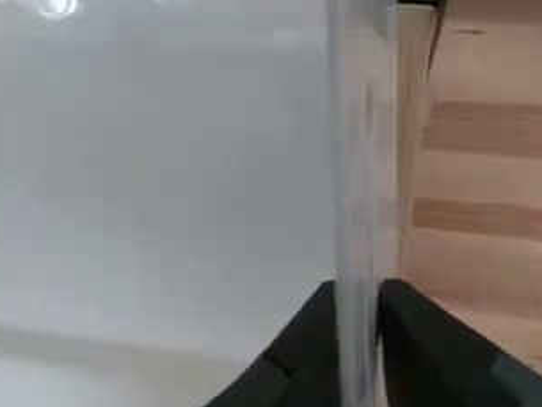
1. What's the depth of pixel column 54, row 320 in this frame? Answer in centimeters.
22.1
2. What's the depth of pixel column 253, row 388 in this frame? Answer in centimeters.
6.6
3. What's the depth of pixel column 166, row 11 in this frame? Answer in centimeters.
19.5
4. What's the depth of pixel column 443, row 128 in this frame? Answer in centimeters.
31.8
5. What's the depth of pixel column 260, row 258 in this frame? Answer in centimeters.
19.7
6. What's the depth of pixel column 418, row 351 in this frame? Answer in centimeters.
7.7
